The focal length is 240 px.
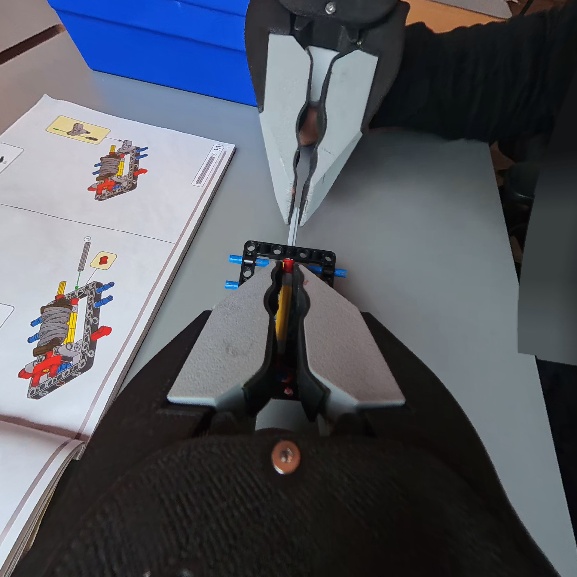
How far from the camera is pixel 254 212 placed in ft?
0.710

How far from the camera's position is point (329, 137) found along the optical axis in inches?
5.55

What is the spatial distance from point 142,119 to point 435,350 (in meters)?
0.351

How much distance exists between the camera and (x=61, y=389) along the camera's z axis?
0.447ft

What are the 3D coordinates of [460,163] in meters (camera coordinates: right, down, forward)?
(0.202, -0.147, 0.284)

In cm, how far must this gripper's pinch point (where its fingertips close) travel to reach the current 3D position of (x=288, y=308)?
2.9

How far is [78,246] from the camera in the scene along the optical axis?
17.7cm

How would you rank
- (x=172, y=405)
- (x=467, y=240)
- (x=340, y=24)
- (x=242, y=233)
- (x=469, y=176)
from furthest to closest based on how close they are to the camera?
(x=469, y=176) > (x=467, y=240) > (x=242, y=233) > (x=340, y=24) > (x=172, y=405)

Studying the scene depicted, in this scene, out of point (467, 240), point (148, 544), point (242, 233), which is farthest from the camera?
point (467, 240)

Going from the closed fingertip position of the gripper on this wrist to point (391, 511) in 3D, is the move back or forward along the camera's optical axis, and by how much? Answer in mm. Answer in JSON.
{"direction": "back", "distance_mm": 109}

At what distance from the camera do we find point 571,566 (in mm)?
129

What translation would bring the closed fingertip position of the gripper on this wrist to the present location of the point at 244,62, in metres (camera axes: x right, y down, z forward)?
(-0.045, -0.219, 0.097)

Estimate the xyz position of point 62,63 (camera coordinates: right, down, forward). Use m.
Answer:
(-0.267, -0.265, 0.285)

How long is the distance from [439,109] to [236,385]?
13.84 inches

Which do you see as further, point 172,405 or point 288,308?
point 288,308

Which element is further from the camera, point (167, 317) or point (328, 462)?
point (167, 317)

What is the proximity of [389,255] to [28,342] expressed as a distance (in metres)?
0.260

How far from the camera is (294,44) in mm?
135

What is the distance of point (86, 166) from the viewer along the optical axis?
0.213 meters

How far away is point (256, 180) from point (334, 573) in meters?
0.250

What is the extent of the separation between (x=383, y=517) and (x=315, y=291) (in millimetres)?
75

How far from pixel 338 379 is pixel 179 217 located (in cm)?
18.6

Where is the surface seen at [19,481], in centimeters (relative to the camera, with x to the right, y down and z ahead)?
(-12.0, 8.6, 10.8)

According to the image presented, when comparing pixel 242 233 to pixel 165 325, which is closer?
pixel 165 325

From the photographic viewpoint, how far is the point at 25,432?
121 mm

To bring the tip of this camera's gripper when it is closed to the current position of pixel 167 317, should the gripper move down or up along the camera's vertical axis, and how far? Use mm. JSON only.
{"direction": "down", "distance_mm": 35}

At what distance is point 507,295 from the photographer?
206mm
